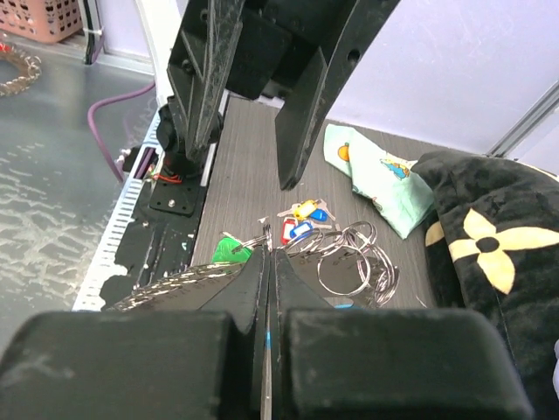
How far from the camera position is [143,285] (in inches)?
18.44

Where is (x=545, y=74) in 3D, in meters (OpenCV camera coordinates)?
(0.597, -0.306, 0.749)

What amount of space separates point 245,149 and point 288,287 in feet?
1.97

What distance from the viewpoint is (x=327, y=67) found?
0.594ft

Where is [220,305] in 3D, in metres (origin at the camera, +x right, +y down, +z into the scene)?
(-0.013, 0.023, 0.084)

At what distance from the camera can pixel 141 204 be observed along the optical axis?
0.54m

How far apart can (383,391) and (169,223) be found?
1.755 ft

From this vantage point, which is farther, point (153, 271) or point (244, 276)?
point (153, 271)

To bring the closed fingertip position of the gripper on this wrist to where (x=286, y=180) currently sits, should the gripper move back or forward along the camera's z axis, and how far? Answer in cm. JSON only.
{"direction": "forward", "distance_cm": 3.5}

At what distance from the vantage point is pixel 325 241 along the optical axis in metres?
0.16

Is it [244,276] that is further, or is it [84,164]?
[84,164]

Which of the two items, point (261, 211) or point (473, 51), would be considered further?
point (473, 51)

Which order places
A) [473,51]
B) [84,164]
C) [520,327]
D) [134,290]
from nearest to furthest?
[520,327], [134,290], [84,164], [473,51]

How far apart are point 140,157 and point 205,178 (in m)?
0.12

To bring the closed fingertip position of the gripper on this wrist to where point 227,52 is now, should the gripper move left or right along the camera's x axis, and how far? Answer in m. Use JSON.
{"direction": "left", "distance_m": 0.020}

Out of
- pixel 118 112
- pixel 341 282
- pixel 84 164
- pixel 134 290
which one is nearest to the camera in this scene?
pixel 341 282

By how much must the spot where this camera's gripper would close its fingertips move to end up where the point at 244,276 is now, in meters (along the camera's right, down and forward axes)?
(-0.007, 0.002, -0.043)

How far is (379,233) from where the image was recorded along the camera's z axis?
0.63 meters

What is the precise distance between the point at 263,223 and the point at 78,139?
13.93 inches

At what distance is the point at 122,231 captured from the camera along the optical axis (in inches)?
20.01

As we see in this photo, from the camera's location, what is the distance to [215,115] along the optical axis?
16.6 centimetres

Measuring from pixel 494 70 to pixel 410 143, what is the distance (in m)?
0.23

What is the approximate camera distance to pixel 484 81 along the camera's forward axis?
76.7 centimetres

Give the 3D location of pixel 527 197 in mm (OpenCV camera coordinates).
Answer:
(357, -23, 481)

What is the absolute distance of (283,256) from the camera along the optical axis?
130 mm

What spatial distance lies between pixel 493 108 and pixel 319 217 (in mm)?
561

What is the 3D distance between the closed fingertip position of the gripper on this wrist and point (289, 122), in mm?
92
